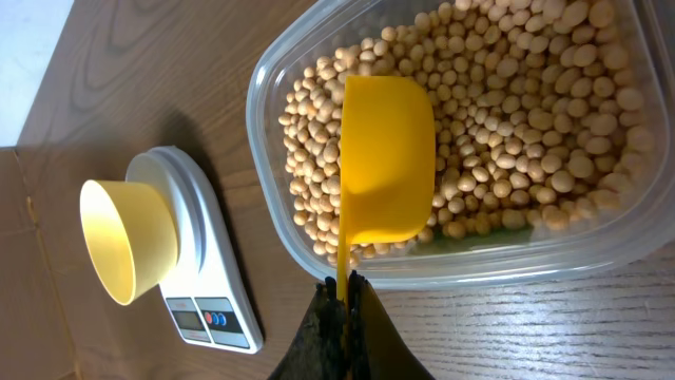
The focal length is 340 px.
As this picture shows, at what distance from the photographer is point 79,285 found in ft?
2.404

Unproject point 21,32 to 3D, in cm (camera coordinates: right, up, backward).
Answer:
(-45.6, 22.8, -49.6)

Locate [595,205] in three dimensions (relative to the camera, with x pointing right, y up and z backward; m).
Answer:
(0.081, -0.005, -0.105)

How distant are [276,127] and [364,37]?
0.199ft

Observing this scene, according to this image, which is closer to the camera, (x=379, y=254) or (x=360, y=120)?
(x=360, y=120)

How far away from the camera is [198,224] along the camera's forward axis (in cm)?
31.2

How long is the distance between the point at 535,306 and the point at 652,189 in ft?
0.351

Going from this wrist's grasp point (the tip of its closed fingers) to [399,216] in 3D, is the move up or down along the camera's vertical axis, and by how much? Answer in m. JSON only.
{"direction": "up", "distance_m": 0.026}

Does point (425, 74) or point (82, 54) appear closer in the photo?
point (425, 74)

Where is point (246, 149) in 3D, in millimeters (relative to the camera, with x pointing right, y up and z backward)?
(-76, 34, -296)

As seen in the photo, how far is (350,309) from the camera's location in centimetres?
7.6

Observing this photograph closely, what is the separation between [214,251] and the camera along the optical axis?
314 millimetres

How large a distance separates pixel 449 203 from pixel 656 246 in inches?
2.43

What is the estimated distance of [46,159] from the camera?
711mm

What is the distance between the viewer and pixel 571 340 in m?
0.167

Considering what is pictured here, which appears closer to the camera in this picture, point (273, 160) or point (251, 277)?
point (273, 160)

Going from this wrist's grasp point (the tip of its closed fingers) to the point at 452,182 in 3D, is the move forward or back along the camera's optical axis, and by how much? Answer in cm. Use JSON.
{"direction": "forward", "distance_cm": 4.1}

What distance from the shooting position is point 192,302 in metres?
0.366

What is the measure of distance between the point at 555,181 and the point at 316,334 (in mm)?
98

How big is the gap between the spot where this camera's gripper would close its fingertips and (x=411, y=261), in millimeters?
51

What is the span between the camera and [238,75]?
0.284m

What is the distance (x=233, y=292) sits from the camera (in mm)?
313

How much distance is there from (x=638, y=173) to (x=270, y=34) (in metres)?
0.235

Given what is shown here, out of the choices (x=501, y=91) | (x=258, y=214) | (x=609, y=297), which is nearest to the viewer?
(x=501, y=91)

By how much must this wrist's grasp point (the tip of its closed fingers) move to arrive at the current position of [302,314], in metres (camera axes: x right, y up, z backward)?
(-0.027, -0.072, -0.195)

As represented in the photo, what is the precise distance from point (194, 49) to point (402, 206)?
11.46 inches

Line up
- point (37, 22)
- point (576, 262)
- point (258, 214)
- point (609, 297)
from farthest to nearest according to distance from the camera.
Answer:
point (37, 22)
point (258, 214)
point (609, 297)
point (576, 262)
